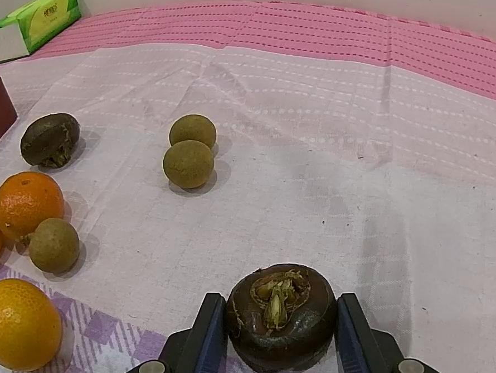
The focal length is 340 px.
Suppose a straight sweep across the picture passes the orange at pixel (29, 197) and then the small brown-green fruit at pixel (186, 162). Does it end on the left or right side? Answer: Right
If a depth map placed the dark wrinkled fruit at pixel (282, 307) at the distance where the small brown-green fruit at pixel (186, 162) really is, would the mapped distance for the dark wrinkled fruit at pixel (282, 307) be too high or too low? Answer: Too high
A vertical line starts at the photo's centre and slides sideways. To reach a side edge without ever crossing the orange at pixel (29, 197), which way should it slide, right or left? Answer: Right
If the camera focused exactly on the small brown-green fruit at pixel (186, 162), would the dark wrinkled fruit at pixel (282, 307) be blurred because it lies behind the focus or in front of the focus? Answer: In front of the focus
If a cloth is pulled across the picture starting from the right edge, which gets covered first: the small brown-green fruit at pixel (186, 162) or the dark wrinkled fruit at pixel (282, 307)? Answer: The dark wrinkled fruit
